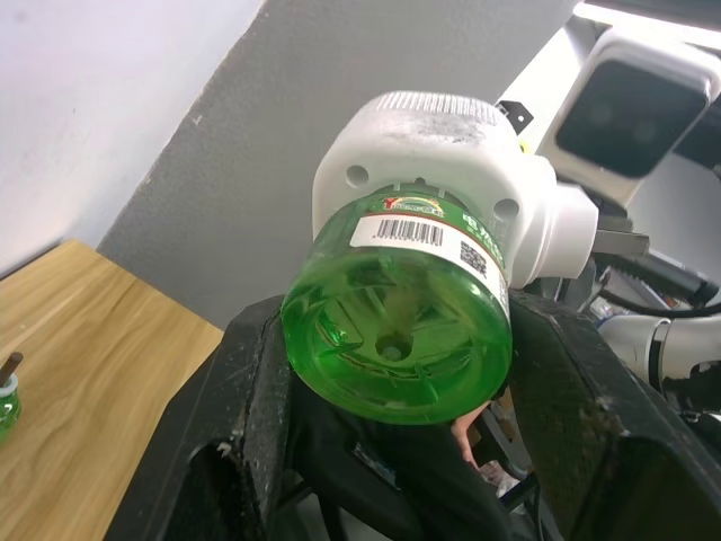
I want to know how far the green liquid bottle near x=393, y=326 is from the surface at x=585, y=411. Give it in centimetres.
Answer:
Best guess: 3.6 cm.
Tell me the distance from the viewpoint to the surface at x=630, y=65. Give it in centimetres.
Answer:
Its depth is about 15.3 cm.
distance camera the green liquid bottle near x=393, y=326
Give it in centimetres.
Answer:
Somewhere near 8.6 cm.
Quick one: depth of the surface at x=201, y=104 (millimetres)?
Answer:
That's 665 mm.
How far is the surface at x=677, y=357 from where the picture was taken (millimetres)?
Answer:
I'd estimate 289 mm.
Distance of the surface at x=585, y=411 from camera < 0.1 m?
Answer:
Yes
